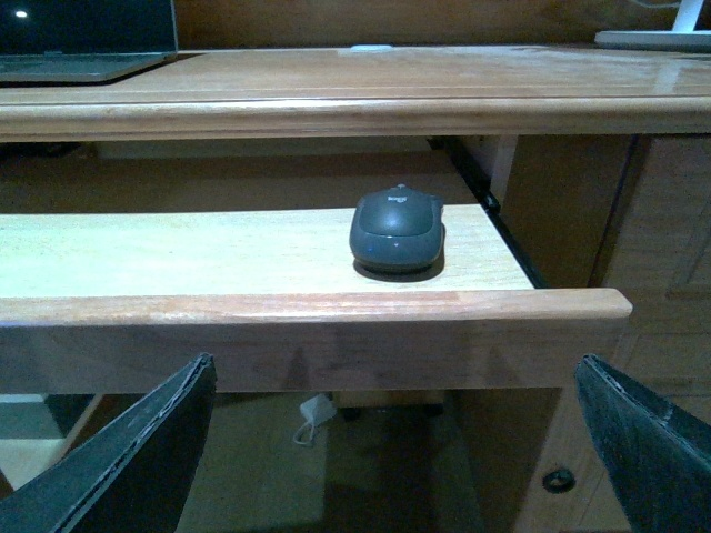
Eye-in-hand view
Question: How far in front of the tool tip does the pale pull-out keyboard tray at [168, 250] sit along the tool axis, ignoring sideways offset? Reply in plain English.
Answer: In the gripper's forward direction, the gap from the tips to the pale pull-out keyboard tray measures 19.2 centimeters.

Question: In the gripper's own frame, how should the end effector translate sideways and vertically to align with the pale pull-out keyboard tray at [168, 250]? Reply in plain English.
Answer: The alignment correction needed for the pale pull-out keyboard tray at [168, 250] in the tool frame is 13.7 centimeters to the left and 6.9 centimeters down.

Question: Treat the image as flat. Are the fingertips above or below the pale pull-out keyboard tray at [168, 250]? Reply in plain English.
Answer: In the image, the fingertips are below the pale pull-out keyboard tray at [168, 250].

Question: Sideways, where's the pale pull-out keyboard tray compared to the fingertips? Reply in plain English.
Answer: The arm's lateral step to align the jaws with the pale pull-out keyboard tray is 13.7 centimeters to the left.

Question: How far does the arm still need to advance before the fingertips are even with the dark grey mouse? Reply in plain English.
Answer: Projected onto the approach axis, the distance from the fingertips to the dark grey mouse comes to 15.5 centimeters.

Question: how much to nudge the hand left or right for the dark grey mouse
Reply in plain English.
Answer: The left/right displacement of the dark grey mouse relative to the tool tip is 1.5 centimeters to the right.

